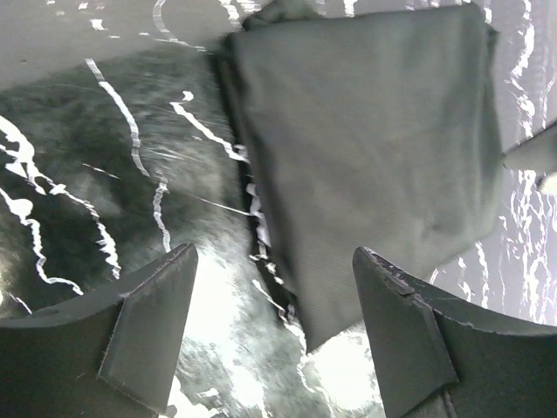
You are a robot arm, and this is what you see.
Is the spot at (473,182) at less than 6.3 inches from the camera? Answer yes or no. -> no
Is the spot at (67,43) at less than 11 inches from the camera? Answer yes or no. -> yes
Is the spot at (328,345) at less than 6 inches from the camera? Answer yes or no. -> no
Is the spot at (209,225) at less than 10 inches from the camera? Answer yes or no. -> yes
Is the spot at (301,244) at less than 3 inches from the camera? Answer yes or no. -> no
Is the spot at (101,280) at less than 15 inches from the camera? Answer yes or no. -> yes
